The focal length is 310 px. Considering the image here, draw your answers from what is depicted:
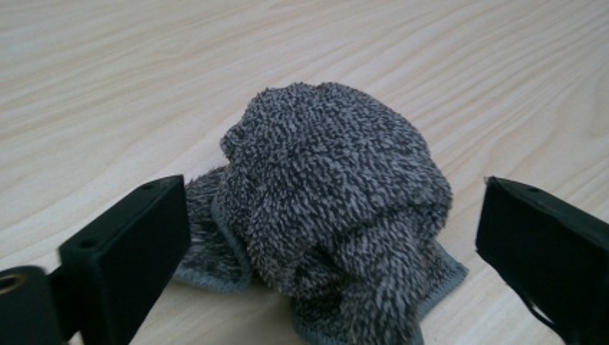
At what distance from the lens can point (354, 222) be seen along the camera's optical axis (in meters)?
0.087

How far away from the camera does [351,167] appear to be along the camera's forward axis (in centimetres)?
9.2

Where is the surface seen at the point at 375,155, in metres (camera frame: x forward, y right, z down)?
(0.094, 0.021, -0.005)

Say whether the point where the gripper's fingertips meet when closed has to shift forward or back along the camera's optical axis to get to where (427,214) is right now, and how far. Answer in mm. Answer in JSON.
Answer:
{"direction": "back", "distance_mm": 19}

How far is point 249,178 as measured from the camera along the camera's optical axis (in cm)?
10.8

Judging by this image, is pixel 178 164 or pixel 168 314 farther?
pixel 178 164

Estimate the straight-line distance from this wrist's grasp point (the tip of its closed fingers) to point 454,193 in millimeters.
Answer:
88

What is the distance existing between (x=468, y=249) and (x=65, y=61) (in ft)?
0.821

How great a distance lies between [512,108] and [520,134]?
20 mm

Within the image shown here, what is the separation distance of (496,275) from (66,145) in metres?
0.225

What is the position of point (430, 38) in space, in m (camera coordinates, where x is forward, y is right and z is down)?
(0.219, 0.089, -0.095)

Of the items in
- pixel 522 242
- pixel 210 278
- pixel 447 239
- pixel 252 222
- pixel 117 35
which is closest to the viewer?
pixel 522 242

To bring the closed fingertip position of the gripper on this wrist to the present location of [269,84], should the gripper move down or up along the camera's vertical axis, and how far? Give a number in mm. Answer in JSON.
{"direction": "up", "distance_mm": 62}

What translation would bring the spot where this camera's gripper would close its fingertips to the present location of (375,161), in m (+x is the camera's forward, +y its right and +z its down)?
(-0.020, 0.012, -0.011)

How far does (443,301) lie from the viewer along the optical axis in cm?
14.2

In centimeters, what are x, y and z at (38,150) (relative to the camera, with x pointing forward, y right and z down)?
(16.0, -13.8, -1.2)

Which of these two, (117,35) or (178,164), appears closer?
(178,164)

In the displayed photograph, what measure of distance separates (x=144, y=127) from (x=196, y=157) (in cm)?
3.5

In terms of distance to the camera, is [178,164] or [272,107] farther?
[178,164]

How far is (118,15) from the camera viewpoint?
0.206m

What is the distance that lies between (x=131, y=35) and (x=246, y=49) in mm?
74

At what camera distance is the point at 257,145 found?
108 mm

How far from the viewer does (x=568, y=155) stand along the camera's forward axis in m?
0.183

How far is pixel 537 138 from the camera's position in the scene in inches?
7.38

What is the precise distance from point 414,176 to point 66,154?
170mm

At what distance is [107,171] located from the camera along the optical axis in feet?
0.517

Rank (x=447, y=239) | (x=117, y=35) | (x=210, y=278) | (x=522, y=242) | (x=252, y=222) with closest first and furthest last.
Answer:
(x=522, y=242) → (x=252, y=222) → (x=210, y=278) → (x=447, y=239) → (x=117, y=35)
